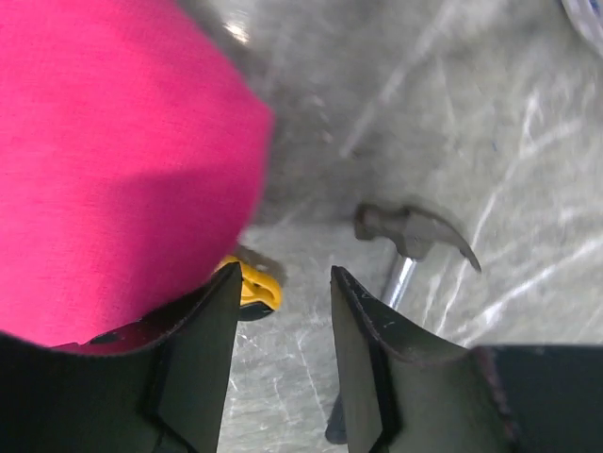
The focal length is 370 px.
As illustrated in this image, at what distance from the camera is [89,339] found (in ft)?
0.305

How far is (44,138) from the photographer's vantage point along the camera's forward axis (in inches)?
3.25

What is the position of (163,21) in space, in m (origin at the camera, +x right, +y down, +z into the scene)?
(-0.033, -0.050, 0.088)

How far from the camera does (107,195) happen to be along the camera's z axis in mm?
86

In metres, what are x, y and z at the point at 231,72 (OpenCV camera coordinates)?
(-0.018, -0.042, 0.097)

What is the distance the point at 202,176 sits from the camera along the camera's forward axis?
0.089 m

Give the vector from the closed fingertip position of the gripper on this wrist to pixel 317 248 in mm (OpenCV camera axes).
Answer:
(15, -8, 38)

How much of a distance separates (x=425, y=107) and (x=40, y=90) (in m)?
0.138

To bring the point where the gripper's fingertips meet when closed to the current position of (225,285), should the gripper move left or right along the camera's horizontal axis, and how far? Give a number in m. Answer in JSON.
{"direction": "left", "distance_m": 0.018}

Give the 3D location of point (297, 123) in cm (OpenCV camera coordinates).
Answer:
(-0.1, -4.6, 15.9)

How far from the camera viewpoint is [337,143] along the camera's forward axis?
16.4 cm

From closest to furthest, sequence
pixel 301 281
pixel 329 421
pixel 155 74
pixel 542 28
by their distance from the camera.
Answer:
pixel 155 74
pixel 542 28
pixel 301 281
pixel 329 421

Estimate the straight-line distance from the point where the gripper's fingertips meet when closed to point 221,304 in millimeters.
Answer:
41

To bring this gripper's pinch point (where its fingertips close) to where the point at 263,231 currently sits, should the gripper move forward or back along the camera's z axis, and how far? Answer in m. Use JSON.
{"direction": "forward", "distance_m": 0.032}

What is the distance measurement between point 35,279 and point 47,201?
2.0 cm

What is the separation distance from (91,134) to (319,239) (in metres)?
0.119

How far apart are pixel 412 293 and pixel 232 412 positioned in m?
0.139

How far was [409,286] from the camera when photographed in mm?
195

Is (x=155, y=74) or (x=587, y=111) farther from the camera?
(x=587, y=111)

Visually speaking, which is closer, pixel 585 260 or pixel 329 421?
pixel 585 260

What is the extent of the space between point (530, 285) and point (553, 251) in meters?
0.022

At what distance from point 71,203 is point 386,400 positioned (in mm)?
80

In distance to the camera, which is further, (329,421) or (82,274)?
(329,421)

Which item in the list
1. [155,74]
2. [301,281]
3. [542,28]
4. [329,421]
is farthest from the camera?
[329,421]

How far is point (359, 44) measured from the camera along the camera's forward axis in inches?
5.79

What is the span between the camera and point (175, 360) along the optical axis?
0.239ft

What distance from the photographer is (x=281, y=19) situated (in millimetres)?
142
